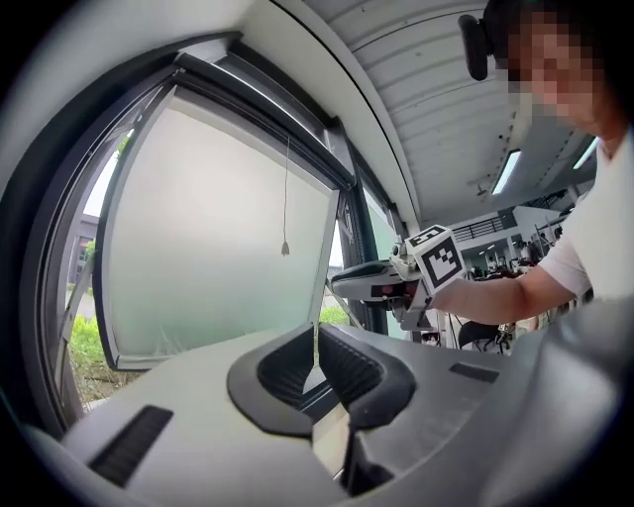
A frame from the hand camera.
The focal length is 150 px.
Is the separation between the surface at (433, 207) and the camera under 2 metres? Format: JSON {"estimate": false}
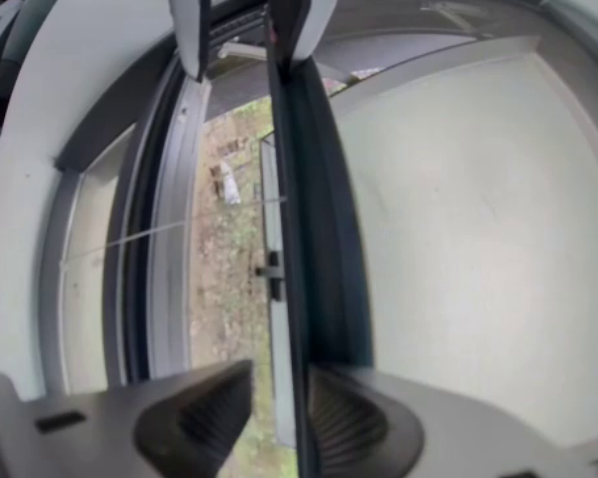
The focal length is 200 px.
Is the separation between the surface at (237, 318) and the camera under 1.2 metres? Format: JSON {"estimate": false}
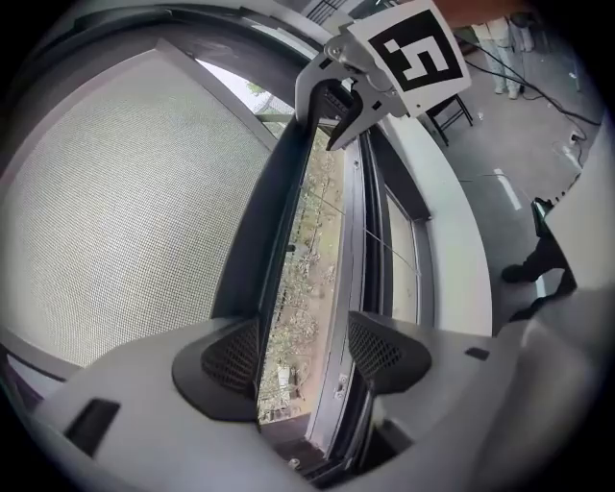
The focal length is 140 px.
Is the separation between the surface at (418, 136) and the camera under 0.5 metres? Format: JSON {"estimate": false}
